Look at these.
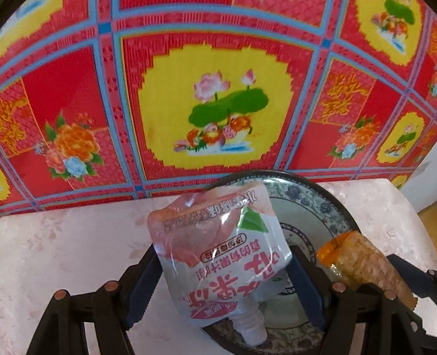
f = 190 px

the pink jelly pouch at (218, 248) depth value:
0.091 metres
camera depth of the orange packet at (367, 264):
0.088 metres
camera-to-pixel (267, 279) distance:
0.088 metres
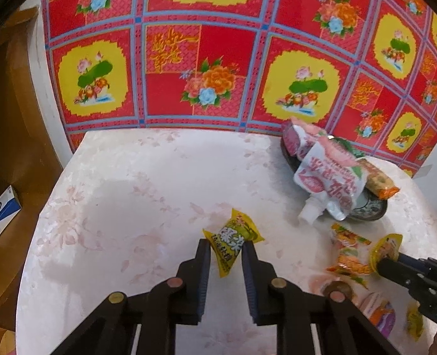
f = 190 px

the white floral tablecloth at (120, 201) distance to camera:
0.163 metres
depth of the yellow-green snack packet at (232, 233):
0.119 metres
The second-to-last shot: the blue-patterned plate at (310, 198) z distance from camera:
0.187 metres
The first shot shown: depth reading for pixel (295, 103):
0.142 metres
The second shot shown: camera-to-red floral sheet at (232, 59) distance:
0.207 metres
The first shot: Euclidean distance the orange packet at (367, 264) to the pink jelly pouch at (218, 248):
0.100 metres
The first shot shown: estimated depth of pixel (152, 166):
0.164 metres
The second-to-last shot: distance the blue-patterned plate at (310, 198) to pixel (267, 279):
0.127 metres
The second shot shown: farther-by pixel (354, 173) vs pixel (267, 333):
0.062 metres
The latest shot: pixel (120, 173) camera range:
0.186 metres
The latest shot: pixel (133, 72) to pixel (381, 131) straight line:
0.438 metres
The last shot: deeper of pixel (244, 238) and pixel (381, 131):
pixel (381, 131)
